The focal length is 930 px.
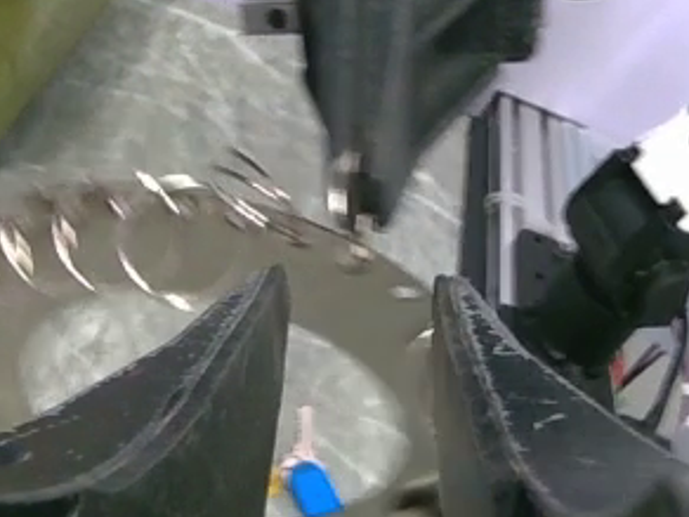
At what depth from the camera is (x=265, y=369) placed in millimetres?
123

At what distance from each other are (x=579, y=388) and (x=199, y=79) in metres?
0.348

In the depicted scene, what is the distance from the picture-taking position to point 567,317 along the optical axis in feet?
1.954

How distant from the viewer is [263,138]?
2.184ft

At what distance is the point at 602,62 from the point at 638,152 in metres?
0.309

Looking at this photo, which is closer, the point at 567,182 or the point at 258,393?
the point at 258,393

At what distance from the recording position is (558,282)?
1.978 ft

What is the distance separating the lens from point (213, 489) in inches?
3.60

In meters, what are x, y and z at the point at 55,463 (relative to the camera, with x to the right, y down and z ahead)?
(-0.023, 0.016, 0.076)

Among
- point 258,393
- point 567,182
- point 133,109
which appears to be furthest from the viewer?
point 567,182

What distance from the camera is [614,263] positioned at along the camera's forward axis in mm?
538

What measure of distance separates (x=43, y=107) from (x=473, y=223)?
0.317 m

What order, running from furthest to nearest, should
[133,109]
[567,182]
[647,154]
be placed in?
[567,182]
[133,109]
[647,154]

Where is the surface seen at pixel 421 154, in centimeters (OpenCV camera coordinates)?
(1.6, -2.2, 18.9)

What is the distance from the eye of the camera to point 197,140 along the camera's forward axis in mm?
636

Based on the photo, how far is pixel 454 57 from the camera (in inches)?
8.22

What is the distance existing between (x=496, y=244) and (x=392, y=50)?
1.751ft

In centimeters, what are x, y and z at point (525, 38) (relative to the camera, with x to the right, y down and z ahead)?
(4.5, -5.4, 22.3)

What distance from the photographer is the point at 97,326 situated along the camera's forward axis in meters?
0.503

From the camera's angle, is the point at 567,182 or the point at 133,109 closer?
the point at 133,109

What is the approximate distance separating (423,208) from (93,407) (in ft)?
1.975

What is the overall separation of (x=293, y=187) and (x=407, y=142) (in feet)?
1.552
